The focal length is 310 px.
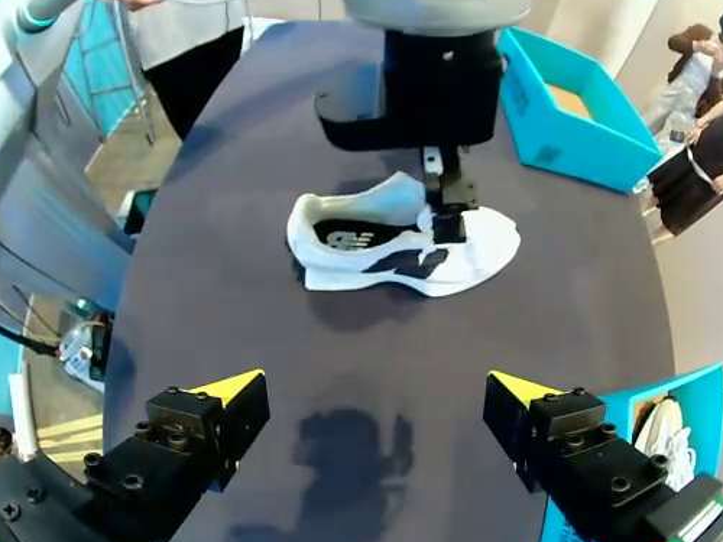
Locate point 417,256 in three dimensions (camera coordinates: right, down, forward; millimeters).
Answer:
(60, -16, 326)

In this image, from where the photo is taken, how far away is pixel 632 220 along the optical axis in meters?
0.442

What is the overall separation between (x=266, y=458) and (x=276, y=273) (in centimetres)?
23.5

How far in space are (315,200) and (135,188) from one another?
5.691ft

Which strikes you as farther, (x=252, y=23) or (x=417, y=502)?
(x=252, y=23)

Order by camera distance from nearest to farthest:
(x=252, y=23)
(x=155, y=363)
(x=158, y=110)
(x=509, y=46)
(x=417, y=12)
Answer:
(x=417, y=12) → (x=155, y=363) → (x=509, y=46) → (x=252, y=23) → (x=158, y=110)

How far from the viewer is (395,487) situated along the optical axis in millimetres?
288

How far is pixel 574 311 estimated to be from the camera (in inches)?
14.59

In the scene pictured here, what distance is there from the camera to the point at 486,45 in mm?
112

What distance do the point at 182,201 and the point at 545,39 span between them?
87.6cm

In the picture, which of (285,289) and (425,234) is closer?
(425,234)

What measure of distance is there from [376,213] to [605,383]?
42.2 centimetres

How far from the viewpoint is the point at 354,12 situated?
0.102 m

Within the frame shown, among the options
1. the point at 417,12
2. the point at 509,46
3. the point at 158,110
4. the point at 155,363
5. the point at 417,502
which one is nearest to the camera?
the point at 417,12

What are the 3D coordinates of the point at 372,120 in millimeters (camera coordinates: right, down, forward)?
(5, -86, 160)

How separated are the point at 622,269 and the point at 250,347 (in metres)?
0.612

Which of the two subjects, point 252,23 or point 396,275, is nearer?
point 396,275

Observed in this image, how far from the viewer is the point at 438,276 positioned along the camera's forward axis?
1.172ft

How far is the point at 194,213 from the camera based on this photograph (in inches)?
16.67

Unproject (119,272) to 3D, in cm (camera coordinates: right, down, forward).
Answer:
(-66.3, 0.7, 63.9)

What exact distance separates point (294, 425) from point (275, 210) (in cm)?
29.2

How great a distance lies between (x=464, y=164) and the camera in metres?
0.467

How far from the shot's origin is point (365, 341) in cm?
35.7
